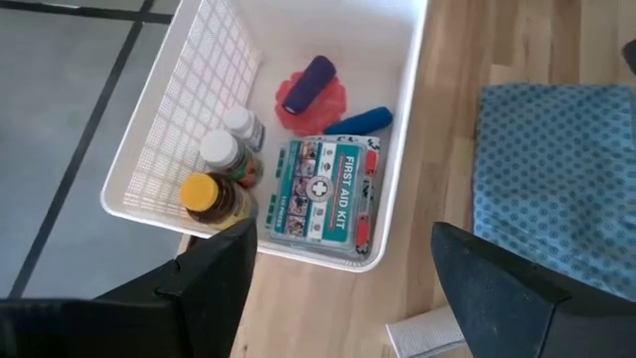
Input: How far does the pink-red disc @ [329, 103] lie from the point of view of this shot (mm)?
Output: 534 millimeters
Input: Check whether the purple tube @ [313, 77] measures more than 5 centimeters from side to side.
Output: no
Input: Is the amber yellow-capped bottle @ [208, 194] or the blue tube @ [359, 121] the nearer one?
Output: the amber yellow-capped bottle
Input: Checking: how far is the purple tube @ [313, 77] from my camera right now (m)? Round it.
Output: 0.52 meters
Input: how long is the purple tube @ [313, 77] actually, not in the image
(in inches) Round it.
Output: 4 inches
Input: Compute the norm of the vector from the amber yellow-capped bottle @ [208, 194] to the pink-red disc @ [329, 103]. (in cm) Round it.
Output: 25 centimeters
